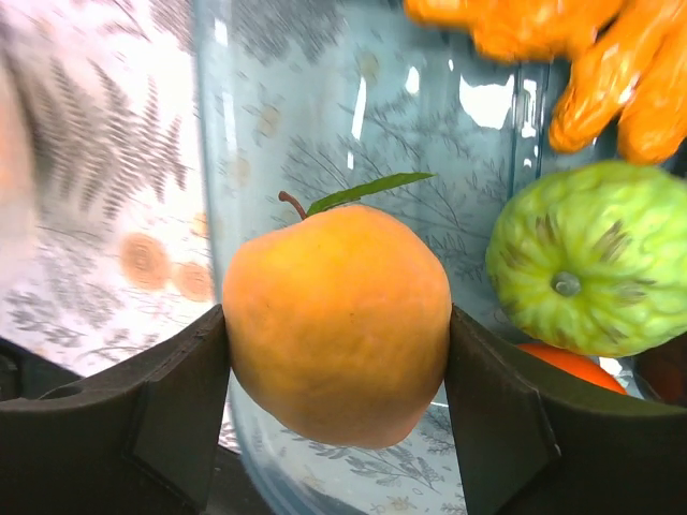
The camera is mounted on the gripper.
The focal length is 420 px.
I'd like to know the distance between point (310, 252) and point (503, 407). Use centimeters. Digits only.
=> 6.0
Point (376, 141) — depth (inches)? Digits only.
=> 8.8
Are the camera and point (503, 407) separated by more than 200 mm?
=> No
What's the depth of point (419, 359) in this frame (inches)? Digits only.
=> 4.6
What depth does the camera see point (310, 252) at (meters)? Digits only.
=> 0.113
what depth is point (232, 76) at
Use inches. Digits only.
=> 9.4
